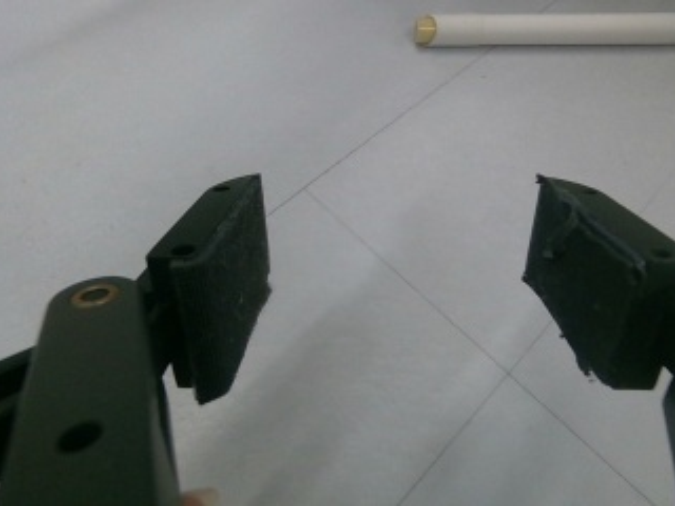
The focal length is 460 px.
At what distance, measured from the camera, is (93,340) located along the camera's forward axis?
70 mm

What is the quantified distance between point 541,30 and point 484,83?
3.5cm

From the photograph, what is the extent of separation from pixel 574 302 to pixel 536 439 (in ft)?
0.186

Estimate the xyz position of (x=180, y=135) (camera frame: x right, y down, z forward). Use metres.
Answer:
(-0.059, -0.045, 0.178)

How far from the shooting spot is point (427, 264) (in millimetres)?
152

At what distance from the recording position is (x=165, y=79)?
0.192 meters

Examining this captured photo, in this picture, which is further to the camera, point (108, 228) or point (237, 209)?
point (108, 228)

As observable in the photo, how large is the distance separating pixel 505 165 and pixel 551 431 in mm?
95

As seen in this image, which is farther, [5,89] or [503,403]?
[5,89]

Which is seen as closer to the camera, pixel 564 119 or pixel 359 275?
pixel 359 275

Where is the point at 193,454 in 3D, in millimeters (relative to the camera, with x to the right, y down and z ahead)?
(-39, 55, 127)

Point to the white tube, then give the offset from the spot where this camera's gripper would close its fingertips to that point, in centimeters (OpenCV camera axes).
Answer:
[576,28], offset (9.2, -9.3, 8.4)

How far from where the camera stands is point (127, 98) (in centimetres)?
18.7

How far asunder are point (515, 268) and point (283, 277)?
78 millimetres

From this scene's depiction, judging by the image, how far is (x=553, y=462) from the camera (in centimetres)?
12.4

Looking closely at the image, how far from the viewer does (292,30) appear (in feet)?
0.674

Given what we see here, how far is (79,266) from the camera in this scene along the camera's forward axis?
0.153m

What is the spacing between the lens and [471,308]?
0.145 metres
